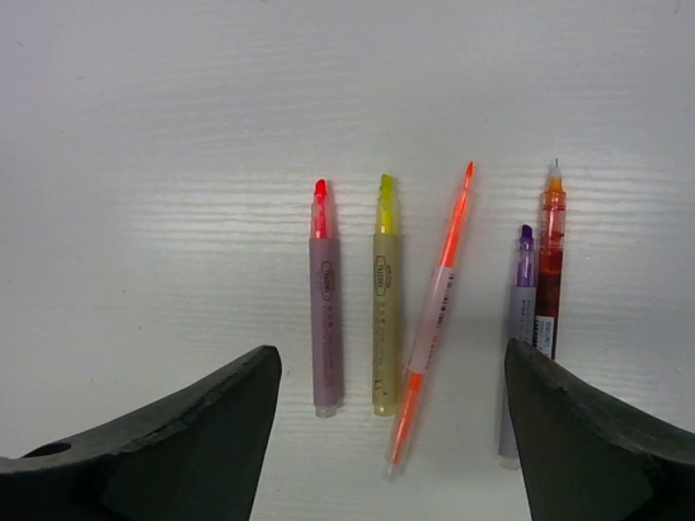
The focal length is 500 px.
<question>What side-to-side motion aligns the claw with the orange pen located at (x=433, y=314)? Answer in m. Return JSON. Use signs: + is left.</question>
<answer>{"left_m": -0.016}</answer>
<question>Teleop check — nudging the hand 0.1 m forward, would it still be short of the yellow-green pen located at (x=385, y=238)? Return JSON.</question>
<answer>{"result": false}</answer>
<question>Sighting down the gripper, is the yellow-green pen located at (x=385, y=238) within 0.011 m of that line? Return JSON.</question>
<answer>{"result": false}</answer>
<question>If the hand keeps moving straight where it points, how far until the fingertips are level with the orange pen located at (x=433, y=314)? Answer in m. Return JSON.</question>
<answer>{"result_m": 0.053}</answer>
